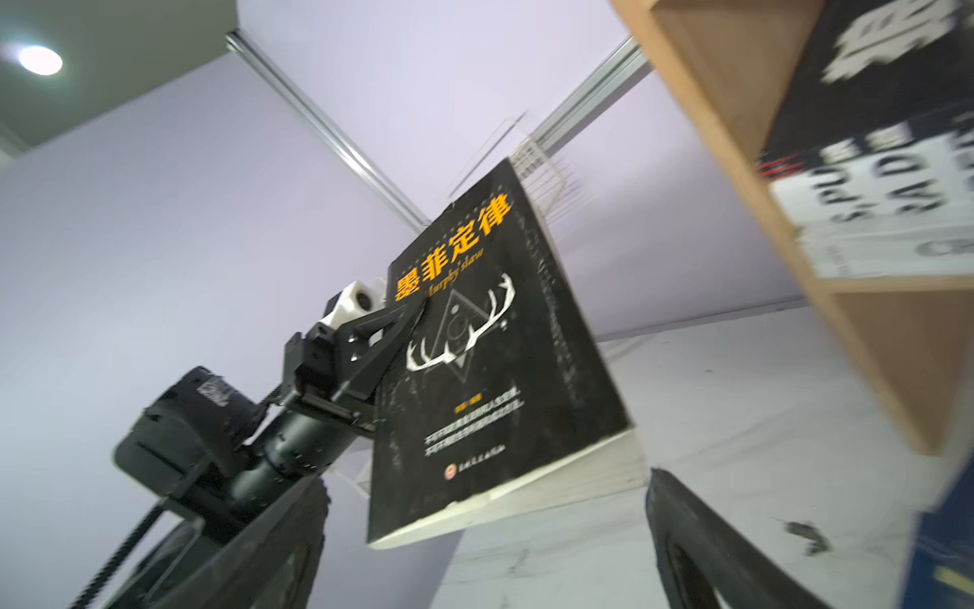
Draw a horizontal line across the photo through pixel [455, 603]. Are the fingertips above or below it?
In the photo, the fingertips are above pixel [455, 603].

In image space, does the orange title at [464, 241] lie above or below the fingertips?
The orange title at [464, 241] appears above the fingertips in the photo.

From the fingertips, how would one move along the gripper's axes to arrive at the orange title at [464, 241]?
9 millimeters to the left, 11 millimeters up and 170 millimeters forward in the hand's frame.

